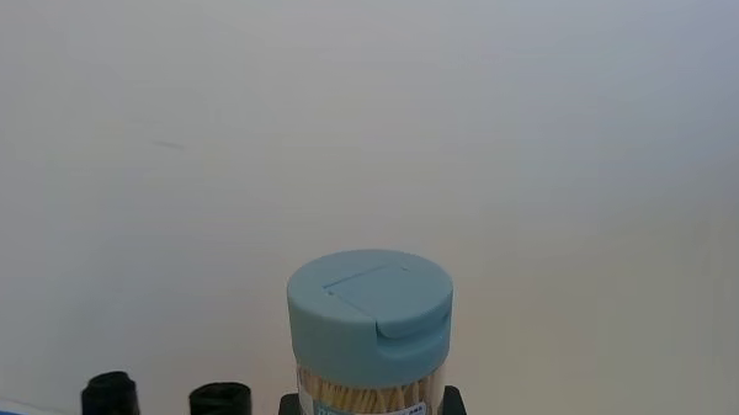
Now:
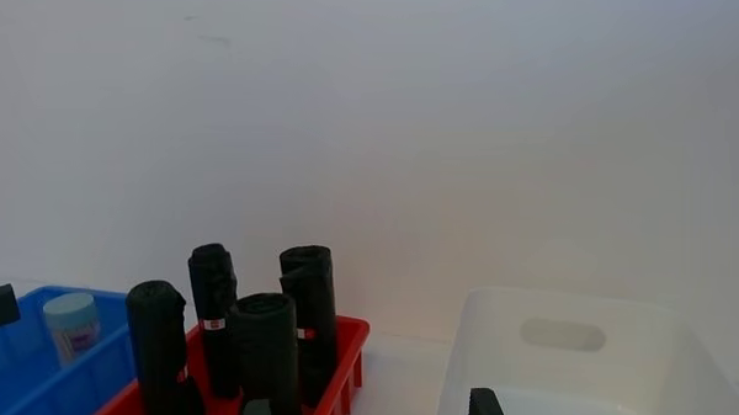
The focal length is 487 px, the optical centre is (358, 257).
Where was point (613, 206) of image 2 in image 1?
[574, 349]
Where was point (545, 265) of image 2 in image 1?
[500, 408]
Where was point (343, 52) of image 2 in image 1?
[290, 166]
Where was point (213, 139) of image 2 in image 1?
[146, 244]
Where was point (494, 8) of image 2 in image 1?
[448, 136]
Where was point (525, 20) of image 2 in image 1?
[479, 151]
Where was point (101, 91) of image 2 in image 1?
[31, 183]
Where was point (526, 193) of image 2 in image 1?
[480, 329]
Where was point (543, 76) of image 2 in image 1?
[499, 208]
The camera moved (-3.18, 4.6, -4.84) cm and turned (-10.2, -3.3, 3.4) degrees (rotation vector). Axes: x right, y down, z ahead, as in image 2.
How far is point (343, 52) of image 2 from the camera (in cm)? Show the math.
In image 1: (290, 166)
Lens distortion: small
With the camera's turn undone = (290, 166) rotated by (10.2, 3.3, -3.4) degrees = (308, 77)
Parallax in x = 308 - 343 = -35 px
Pixels from centre = 308 - 358 = -50 px
Depth = (focal length * move right - pixels from centre * move ahead) / parallax = (487 * (-3.18) - (-50) * (-4.84)) / (-35) = (-1548.66 - 242) / (-35) = -1790.66 / (-35) = 51.2 cm
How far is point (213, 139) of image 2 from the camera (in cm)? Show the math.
In image 1: (146, 244)
Lens distortion: small
With the camera's turn undone = (146, 244) rotated by (10.2, 3.3, -3.4) degrees = (172, 169)
Parallax in x = 172 - 213 = -41 px
Pixels from centre = 172 - 358 = -186 px
Depth = (focal length * move right - pixels from centre * move ahead) / parallax = (487 * (-3.18) - (-186) * (-4.84)) / (-41) = (-1548.66 - 900.24) / (-41) = -2448.9 / (-41) = 59.7 cm
